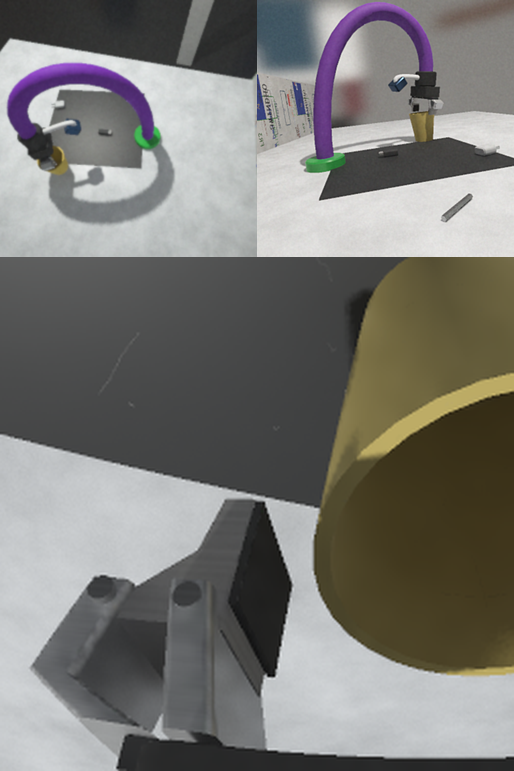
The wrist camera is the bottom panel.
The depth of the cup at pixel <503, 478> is 16.2 centimeters.
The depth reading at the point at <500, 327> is 9.6 centimeters.
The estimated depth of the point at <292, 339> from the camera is 17.7 centimeters.
